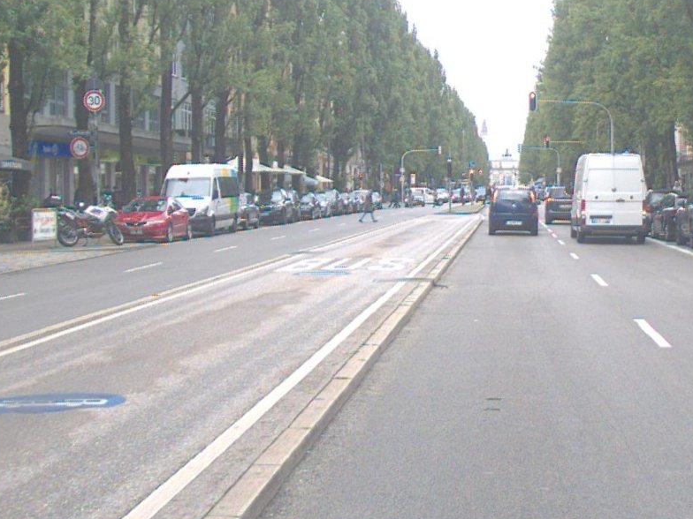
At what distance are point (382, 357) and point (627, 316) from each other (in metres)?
5.23

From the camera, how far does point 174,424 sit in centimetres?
885

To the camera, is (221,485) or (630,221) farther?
(630,221)

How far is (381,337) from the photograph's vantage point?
13.9 meters

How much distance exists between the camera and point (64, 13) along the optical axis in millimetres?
42651

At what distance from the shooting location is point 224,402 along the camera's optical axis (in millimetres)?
9870

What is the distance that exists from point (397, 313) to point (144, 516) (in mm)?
10134

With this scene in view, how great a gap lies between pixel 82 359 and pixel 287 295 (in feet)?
22.4

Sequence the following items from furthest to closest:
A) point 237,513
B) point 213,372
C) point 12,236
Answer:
point 12,236 → point 213,372 → point 237,513

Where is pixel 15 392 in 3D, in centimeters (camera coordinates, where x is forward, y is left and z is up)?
(1061, 232, -89)

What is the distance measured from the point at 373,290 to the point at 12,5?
80.3 ft

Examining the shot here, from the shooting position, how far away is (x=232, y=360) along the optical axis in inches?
482

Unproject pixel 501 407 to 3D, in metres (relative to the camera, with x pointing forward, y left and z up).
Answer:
(9.95, -1.08, -0.99)

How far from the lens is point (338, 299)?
1847cm

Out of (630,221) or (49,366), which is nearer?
(49,366)

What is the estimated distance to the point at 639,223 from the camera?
40.4 meters

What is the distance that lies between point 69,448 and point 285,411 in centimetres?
162

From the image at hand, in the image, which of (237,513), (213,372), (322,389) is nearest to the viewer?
(237,513)

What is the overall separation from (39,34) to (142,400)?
33441 millimetres

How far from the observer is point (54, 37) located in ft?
137

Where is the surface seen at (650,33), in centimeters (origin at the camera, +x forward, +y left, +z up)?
(6899, -1491, 1061)

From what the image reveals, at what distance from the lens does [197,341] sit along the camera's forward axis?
45.4 feet

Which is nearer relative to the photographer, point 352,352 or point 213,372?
point 213,372
